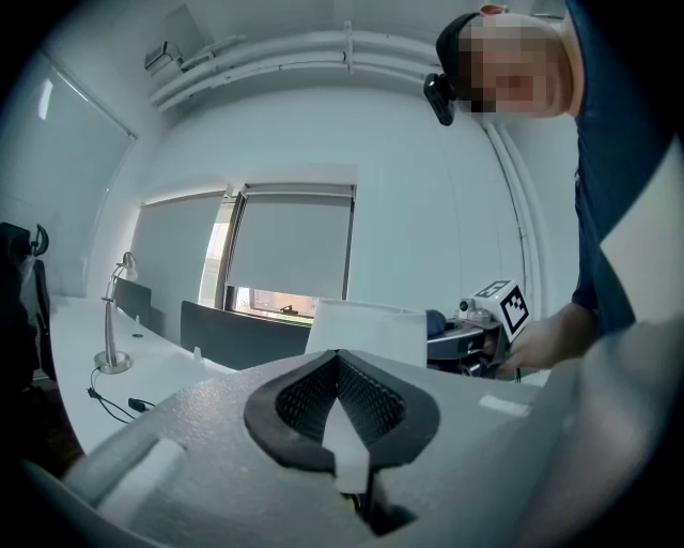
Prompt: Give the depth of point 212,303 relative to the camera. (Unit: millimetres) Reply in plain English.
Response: Judging by eye, point 212,303 is 890 millimeters from the camera.

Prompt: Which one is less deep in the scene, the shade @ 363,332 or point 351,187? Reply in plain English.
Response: Depth-wise, of the shade @ 363,332 and point 351,187, the nearer is the shade @ 363,332.

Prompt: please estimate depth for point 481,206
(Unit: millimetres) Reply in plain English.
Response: Point 481,206 appears at a camera distance of 715 millimeters.

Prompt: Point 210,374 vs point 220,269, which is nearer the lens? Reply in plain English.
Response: Weighing point 210,374 against point 220,269 for camera distance, the nearer is point 210,374.

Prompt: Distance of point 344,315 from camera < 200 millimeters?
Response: Yes

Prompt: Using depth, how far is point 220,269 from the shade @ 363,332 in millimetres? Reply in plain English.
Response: The 3D distance between point 220,269 and the shade @ 363,332 comes to 1109 millimeters.

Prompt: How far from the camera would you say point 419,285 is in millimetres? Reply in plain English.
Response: The photo places point 419,285 at a depth of 657 millimeters.

